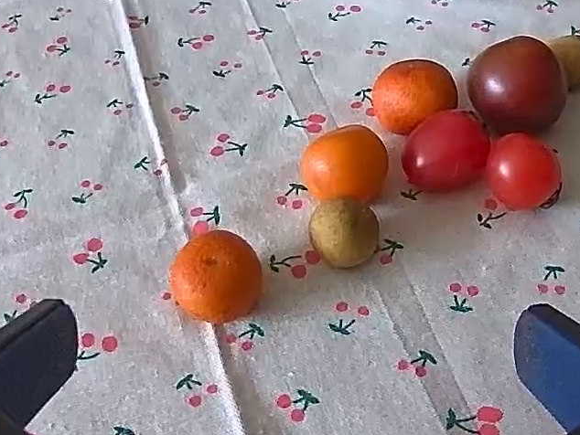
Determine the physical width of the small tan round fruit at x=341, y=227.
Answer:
2 cm
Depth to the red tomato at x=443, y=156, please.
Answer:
24 cm
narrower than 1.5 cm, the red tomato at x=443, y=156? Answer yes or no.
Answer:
No
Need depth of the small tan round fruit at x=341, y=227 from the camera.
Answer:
22 cm
